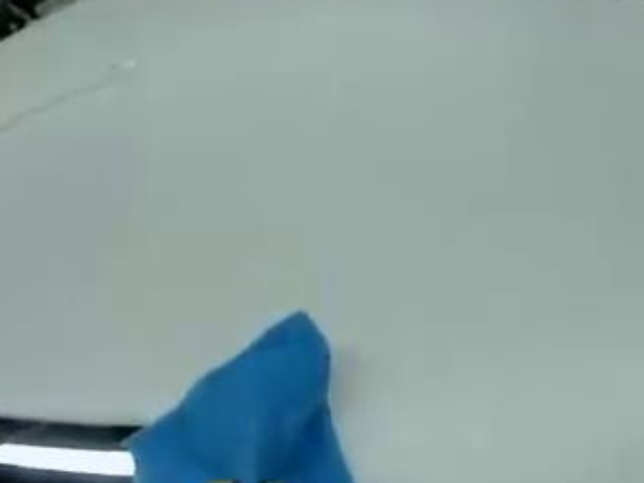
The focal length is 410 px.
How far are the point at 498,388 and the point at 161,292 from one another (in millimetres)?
166

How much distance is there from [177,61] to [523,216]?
339 millimetres

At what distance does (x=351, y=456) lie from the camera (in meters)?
0.142

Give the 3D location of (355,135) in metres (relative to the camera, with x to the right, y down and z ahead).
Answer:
(0.023, -0.067, 0.257)

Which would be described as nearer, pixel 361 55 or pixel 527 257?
pixel 527 257

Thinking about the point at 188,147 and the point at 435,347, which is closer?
the point at 435,347

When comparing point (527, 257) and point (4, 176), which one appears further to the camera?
point (4, 176)

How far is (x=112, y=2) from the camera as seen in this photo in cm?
63.7

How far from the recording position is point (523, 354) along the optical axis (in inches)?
6.35

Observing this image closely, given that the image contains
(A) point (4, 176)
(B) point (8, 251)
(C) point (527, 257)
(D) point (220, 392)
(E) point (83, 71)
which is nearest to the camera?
(D) point (220, 392)

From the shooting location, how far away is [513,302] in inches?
6.97

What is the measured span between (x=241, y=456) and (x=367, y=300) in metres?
0.099

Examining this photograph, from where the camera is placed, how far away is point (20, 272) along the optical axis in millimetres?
219

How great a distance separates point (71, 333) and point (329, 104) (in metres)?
0.223

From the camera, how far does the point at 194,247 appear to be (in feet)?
0.701

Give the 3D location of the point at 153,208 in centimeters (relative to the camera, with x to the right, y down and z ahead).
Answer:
(-10.2, -2.2, 23.7)

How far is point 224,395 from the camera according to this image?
11.4 cm

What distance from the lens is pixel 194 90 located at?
1.056 feet

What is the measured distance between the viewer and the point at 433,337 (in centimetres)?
17.0

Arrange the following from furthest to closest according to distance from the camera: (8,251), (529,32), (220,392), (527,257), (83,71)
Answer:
1. (83,71)
2. (529,32)
3. (8,251)
4. (527,257)
5. (220,392)

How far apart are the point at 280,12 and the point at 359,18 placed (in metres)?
0.093

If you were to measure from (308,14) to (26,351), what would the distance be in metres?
0.410

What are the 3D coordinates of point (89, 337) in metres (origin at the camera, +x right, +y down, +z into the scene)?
(-0.119, 0.048, 0.184)
